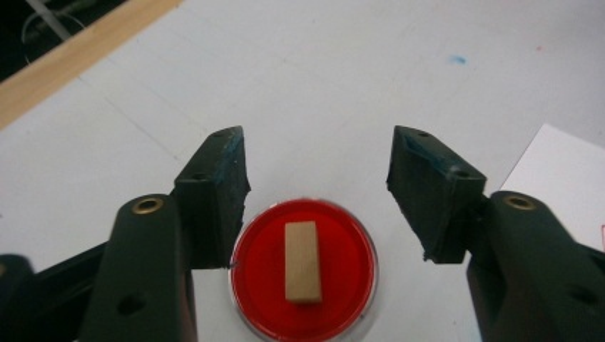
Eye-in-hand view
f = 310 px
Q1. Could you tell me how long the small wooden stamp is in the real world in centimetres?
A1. 3.6

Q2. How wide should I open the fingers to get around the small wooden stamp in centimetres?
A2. 1.5

